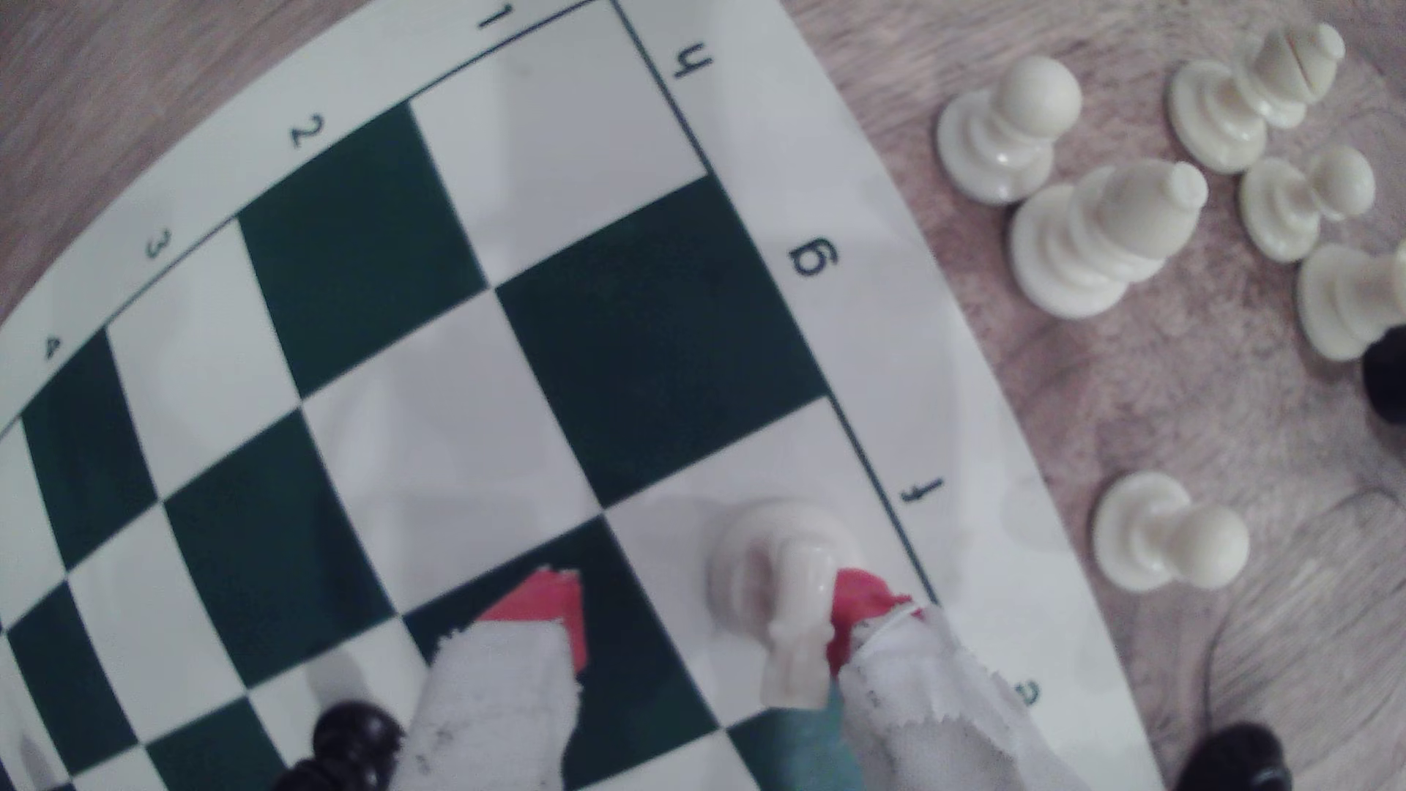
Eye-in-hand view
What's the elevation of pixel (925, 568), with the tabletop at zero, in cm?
0.0 cm
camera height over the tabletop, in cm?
12.9 cm
